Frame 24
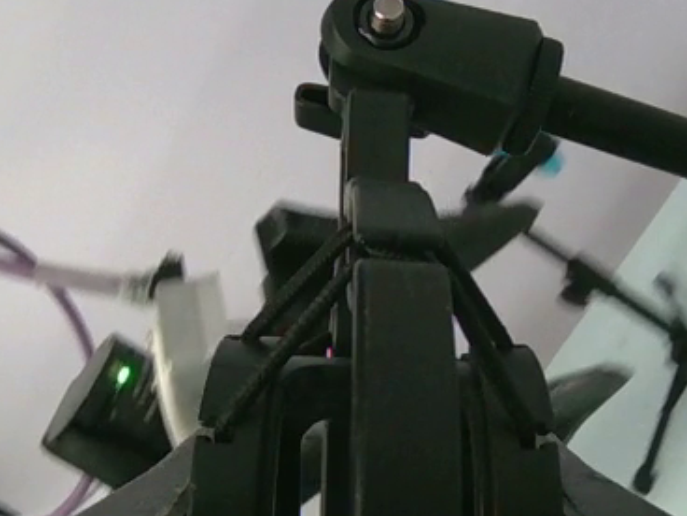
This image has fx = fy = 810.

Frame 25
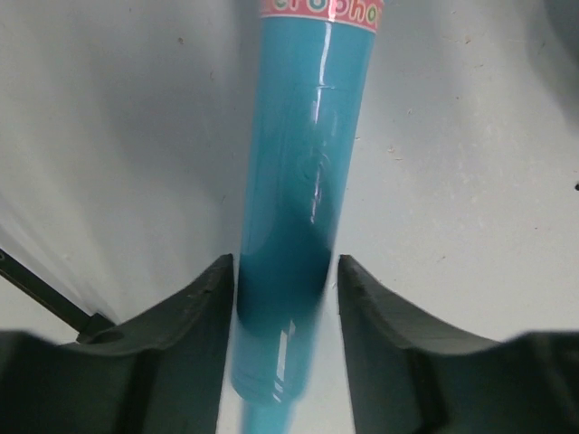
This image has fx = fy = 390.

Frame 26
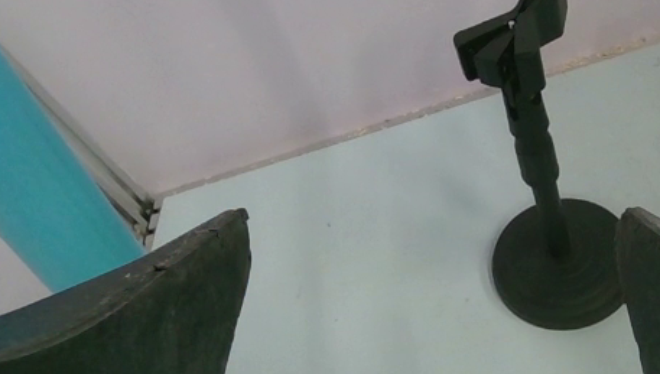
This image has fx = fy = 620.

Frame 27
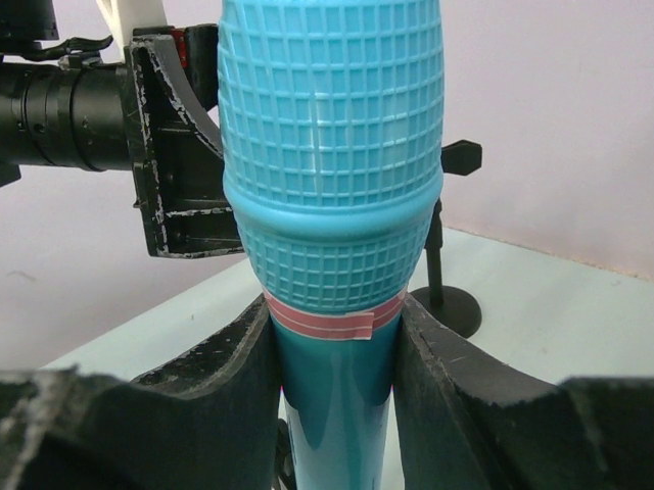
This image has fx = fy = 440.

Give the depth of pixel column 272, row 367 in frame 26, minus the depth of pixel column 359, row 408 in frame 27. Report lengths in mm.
398 millimetres

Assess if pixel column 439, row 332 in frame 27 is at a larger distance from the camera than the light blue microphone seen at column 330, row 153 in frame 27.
Yes

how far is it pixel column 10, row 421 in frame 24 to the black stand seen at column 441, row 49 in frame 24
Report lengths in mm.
788 millimetres

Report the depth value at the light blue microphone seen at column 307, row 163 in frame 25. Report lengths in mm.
116 millimetres

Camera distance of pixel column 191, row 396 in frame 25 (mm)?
85 millimetres

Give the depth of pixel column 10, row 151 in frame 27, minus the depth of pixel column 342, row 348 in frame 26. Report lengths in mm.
-254 millimetres

